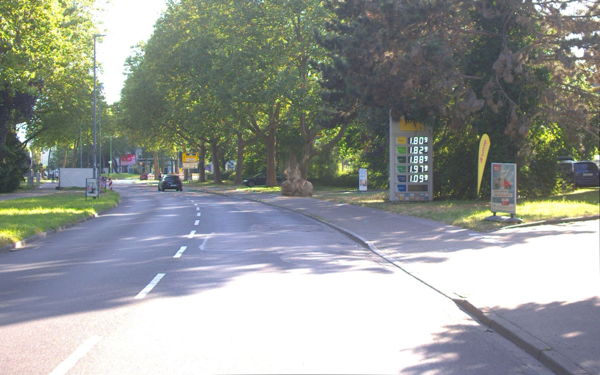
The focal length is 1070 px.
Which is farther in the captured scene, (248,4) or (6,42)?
(248,4)

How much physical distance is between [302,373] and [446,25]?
2941cm

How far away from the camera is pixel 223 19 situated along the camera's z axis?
79250mm

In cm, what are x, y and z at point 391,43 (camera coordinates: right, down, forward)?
(315, -471, 3620)

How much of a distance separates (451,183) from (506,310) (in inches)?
1360

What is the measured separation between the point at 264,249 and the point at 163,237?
4.93 metres

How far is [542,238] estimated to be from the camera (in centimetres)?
2340

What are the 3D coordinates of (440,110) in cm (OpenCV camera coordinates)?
(571, -293, 4287)

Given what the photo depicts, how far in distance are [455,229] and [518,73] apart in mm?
10255

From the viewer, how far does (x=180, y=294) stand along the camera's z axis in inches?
520

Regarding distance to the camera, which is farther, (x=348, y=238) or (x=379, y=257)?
(x=348, y=238)

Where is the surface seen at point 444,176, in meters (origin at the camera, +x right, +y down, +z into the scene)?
(6.14, -0.29, 44.76)

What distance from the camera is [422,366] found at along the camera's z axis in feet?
27.9

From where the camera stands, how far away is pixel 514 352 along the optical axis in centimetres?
926

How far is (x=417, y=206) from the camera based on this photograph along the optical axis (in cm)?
3862

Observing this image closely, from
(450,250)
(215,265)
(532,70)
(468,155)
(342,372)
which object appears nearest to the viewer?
(342,372)

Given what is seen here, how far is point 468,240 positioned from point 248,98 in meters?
52.5

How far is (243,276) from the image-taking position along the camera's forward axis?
1570 cm

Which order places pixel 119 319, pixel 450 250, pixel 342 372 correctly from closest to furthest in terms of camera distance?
1. pixel 342 372
2. pixel 119 319
3. pixel 450 250

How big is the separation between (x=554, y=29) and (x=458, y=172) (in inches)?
271

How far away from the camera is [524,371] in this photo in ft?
27.4

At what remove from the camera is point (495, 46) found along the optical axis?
38.2 metres

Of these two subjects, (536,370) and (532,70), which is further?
(532,70)
